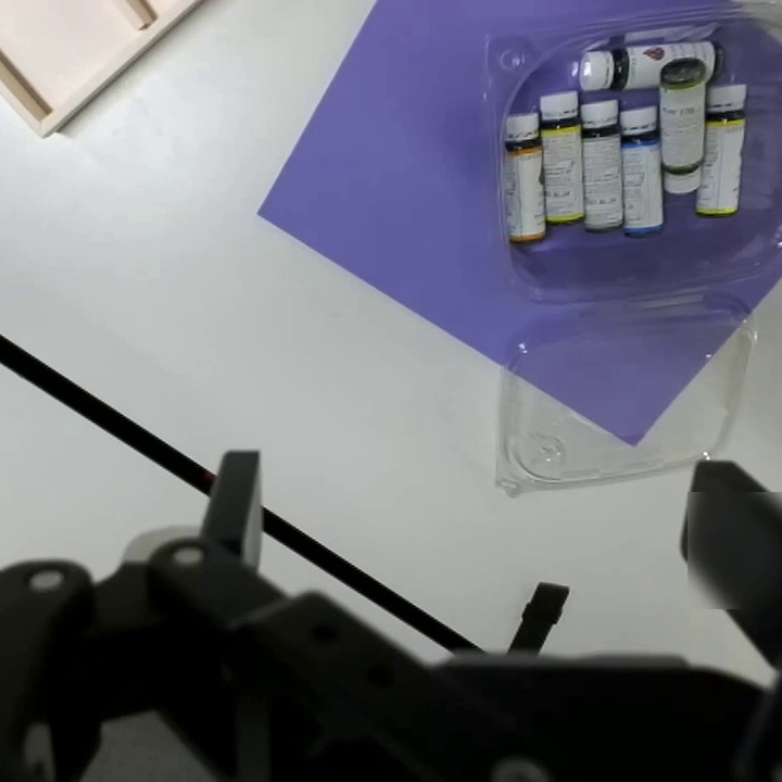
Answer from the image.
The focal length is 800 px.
Operator: If I poke the lid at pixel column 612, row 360 on its left side, will it slide toward the centre of the photo?
Robot: no
Operator: For someone behind the camera facing the same way, is the lid on their left-hand side?
Robot: no
